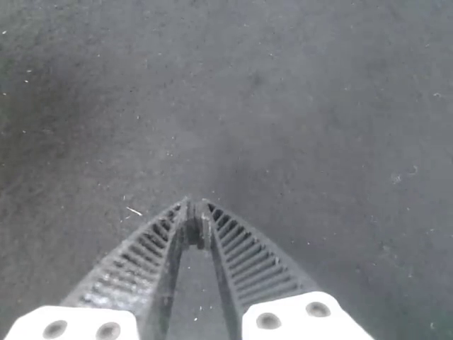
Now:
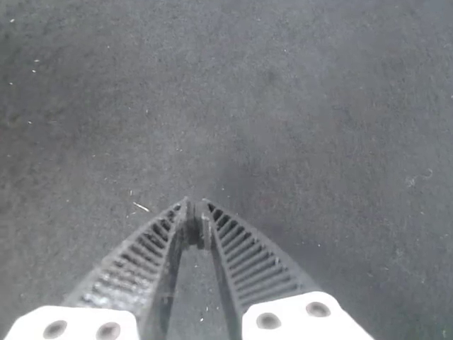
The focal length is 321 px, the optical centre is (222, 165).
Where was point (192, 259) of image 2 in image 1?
[186, 261]
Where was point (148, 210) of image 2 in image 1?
[141, 214]
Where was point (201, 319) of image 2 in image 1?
[195, 319]
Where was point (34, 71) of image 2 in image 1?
[26, 81]
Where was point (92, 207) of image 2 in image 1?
[86, 213]
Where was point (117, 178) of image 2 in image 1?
[110, 184]
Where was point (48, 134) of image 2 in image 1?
[42, 142]
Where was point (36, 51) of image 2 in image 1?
[28, 61]
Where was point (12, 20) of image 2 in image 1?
[4, 32]
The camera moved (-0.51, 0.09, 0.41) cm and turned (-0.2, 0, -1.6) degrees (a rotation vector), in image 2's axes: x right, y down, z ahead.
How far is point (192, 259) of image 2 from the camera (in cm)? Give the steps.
Match in image 1: (186, 261)
Lens distortion: small
With the camera's turn undone = (186, 261) rotated by (0.2, 0, 1.6) degrees = (183, 259)
Parallax in x = 183 - 192 = -9 px, too small to triangulate
Depth ≈ 15.3 cm
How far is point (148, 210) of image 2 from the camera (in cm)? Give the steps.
Match in image 1: (141, 214)
Lens distortion: small
With the camera's turn undone = (141, 214) rotated by (0.2, 0, 1.6) degrees = (140, 211)
Parallax in x = 140 - 148 = -8 px, too small to triangulate
Depth ≈ 15.8 cm
